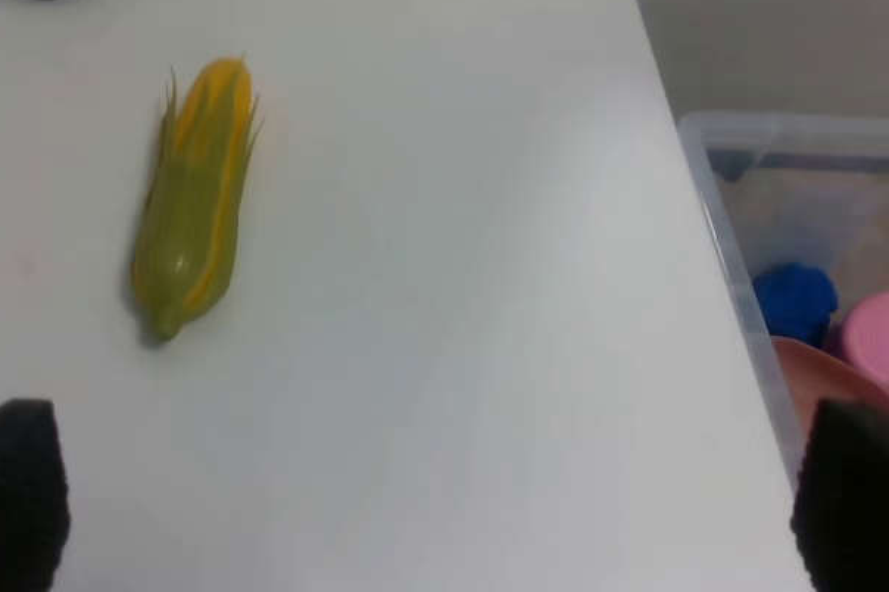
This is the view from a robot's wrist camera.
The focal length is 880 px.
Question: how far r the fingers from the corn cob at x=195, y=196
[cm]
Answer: 36.5 centimetres

